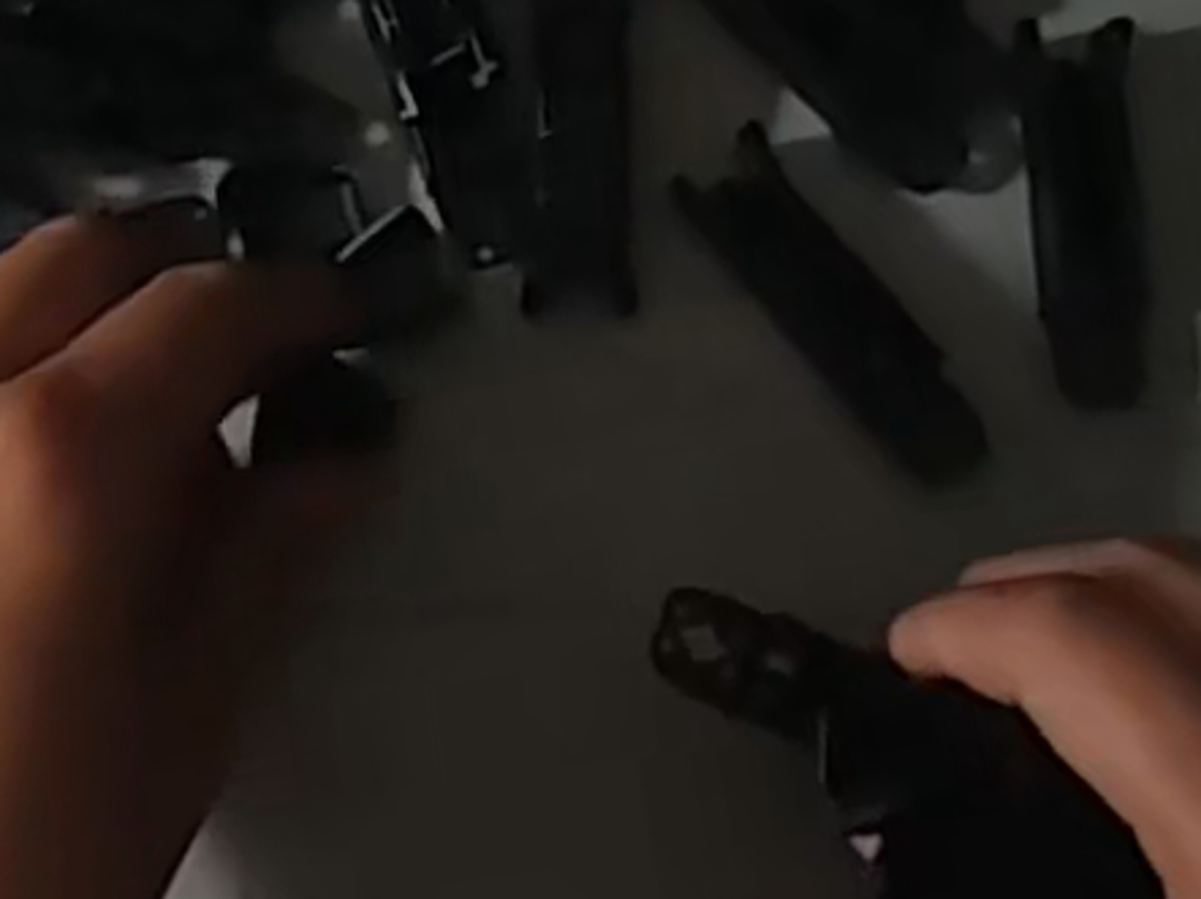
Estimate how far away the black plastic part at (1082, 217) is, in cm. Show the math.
Endpoints: (1074, 34), (1099, 414)
Actual size ~ 6.3 cm
Size in pixels = sqrt((1099 - 1074)**2 + (414 - 34)**2) = 381 px
Focal length ~ 1840 px
Distance from the camera = focal length * actual size / size in pixels = 1840 * 6.3 / 381 = 30.4 cm
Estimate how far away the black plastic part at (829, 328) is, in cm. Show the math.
Endpoints: (722, 174), (969, 480)
Actual size ~ 6.4 cm
Size in pixels = sqrt((969 - 722)**2 + (480 - 174)**2) = 393 px
Distance from the camera = focal length * actual size / size in pixels = 1840 * 6.4 / 393 = 30.0 cm
